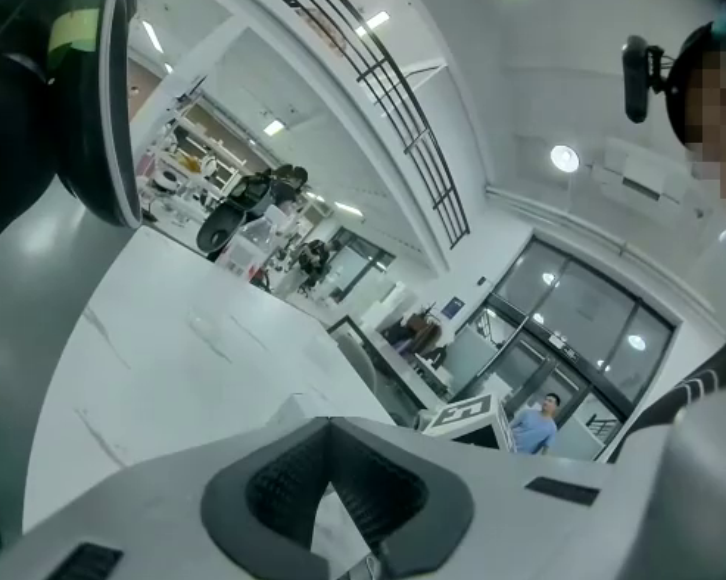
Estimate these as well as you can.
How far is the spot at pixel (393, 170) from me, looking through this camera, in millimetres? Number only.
3095
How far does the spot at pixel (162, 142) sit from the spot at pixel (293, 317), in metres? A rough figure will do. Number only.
2.92
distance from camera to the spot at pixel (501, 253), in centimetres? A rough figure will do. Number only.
450
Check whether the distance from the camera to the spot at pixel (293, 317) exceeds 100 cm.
Nope.
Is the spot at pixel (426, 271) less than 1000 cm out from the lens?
Yep.
